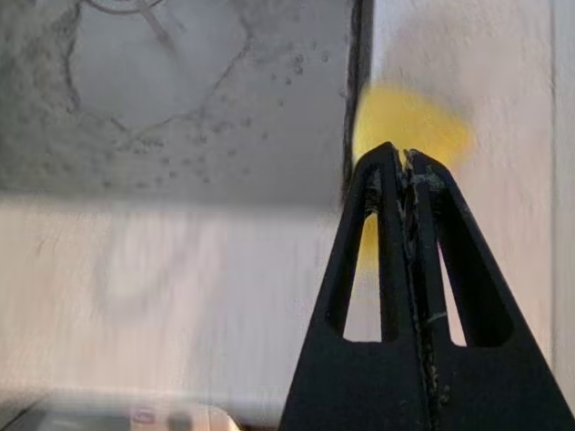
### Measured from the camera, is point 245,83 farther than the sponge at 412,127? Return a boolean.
true

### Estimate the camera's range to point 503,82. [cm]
Its depth is about 28.8 cm.

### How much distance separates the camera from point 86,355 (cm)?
About 32.1 cm.

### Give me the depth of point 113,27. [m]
Roughly 0.572 m from the viewpoint.

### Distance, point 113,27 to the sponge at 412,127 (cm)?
Looks like 38.5 cm.

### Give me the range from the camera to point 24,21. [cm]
Point 24,21 sits about 58.5 cm away.

